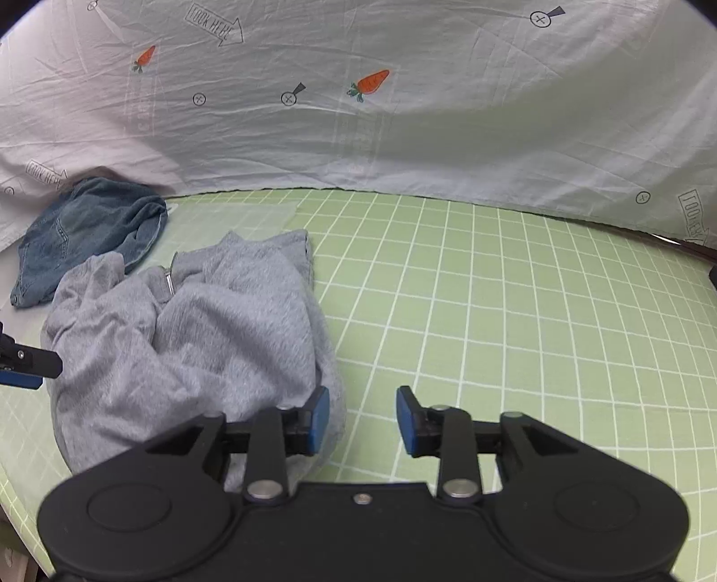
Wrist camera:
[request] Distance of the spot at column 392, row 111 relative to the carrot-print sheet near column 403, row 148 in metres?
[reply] about 0.065 m
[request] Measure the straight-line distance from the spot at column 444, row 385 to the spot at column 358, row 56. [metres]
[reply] about 0.463 m
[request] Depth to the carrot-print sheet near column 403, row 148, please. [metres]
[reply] about 0.481 m
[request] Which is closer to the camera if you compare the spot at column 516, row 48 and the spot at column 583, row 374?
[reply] the spot at column 583, row 374
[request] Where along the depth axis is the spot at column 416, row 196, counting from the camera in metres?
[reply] about 0.507 m
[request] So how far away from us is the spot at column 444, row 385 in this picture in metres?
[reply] about 0.273 m
